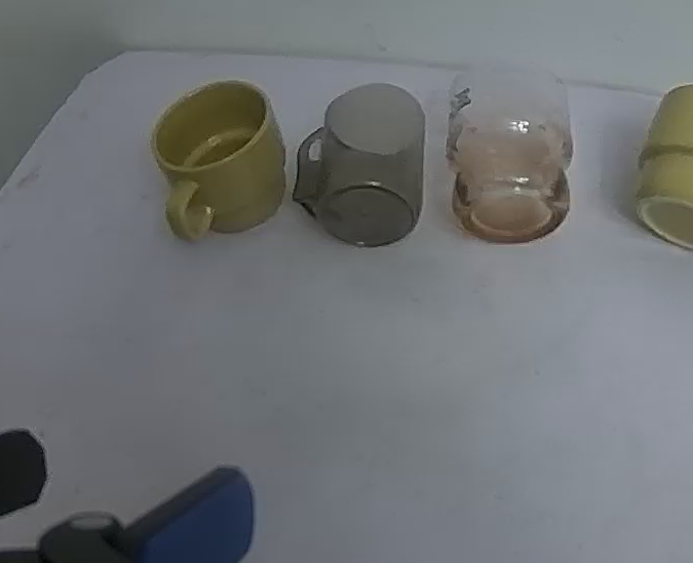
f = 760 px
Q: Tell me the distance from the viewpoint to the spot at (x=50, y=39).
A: about 63.5 centimeters
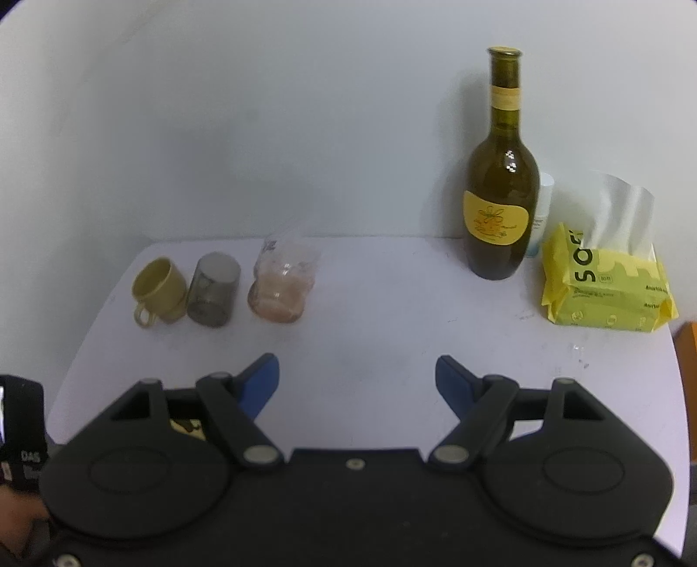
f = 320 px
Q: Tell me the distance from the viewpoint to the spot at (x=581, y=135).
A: about 26.4 centimeters
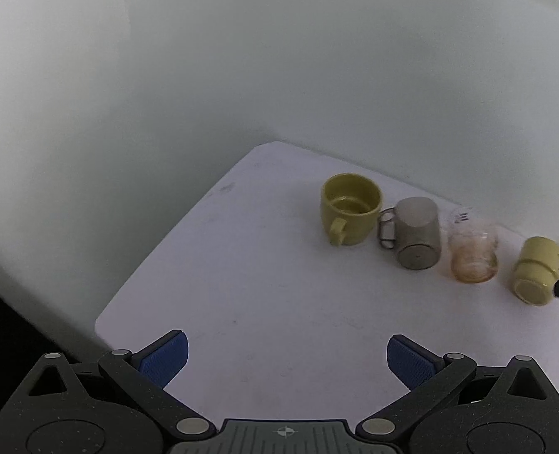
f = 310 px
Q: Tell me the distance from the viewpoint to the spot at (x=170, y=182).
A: about 91.8 centimeters
